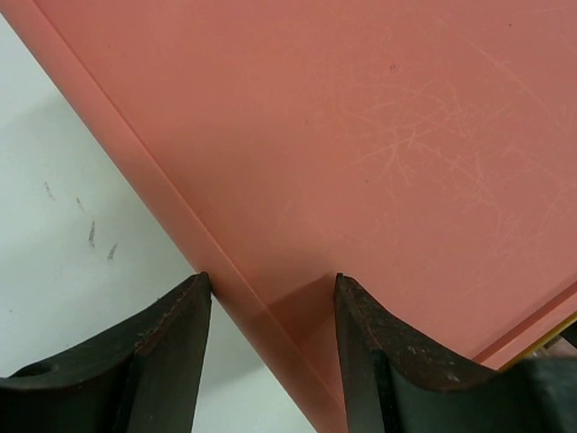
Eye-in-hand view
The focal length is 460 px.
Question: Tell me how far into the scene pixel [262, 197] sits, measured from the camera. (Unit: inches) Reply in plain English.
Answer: Around 5.9 inches.

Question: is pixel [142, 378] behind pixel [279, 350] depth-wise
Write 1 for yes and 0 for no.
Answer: 0

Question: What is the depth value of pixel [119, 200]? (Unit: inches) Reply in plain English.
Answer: Its depth is about 11.7 inches.

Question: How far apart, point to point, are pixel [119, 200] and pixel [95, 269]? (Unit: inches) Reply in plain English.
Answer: My estimate is 1.9 inches.

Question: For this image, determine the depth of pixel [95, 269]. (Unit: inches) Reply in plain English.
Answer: It's roughly 11.7 inches from the lens.

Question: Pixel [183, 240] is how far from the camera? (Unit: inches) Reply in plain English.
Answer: Approximately 5.9 inches.

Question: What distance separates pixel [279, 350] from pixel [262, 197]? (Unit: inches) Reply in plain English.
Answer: It's about 2.0 inches.

